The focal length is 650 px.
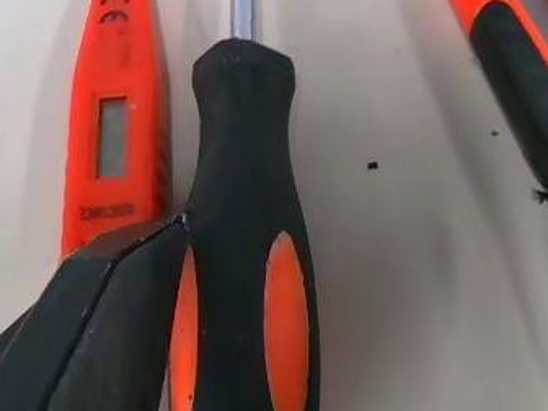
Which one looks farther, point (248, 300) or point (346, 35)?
point (346, 35)

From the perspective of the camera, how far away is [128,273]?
0.078 meters

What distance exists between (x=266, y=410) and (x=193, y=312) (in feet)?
0.058

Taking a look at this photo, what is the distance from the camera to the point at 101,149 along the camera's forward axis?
0.113 m

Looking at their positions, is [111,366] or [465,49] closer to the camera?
[111,366]

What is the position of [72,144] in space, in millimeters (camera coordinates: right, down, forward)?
(-34, -10, 113)

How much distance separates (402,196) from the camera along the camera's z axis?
11.5 centimetres

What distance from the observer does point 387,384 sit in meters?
0.103

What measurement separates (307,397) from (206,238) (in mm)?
28

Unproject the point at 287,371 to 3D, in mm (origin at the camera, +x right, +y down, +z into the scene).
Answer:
(2, 24, 95)

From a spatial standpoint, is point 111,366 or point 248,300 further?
point 248,300

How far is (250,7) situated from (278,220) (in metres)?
0.049

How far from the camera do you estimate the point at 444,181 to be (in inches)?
4.55

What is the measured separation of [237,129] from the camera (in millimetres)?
107

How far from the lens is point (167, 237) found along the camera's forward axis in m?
0.091

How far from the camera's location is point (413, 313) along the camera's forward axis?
107 mm

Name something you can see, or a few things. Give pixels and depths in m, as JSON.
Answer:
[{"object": "black-and-orange screwdriver", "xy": [242, 349], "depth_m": 0.094}, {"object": "slim orange screwdriver", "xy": [108, 121], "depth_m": 0.114}]

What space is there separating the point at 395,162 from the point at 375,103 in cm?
1.3
